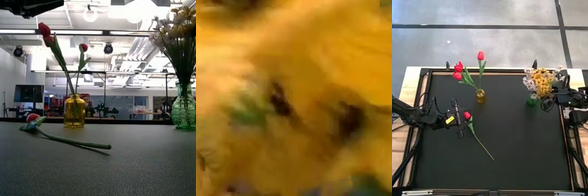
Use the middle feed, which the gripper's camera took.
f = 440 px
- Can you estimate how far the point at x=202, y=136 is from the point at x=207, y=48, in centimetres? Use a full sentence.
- As the crow flies, the point at x=207, y=48 to the point at x=202, y=136 is 1.6 centimetres.
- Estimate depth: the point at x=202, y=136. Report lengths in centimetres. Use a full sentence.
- The point at x=202, y=136 lies at roughly 8.2 centimetres from the camera.
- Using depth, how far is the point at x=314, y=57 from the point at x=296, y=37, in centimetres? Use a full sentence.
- The estimated distance from the point at x=296, y=37 to the point at x=314, y=57 is 0.5 centimetres.
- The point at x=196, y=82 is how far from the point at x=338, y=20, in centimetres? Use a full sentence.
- The actual distance between the point at x=338, y=20 and the point at x=196, y=82 is close to 2.7 centimetres.
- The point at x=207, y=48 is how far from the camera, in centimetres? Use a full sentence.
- The z-distance from the camera to the point at x=207, y=48 is 8.0 centimetres.
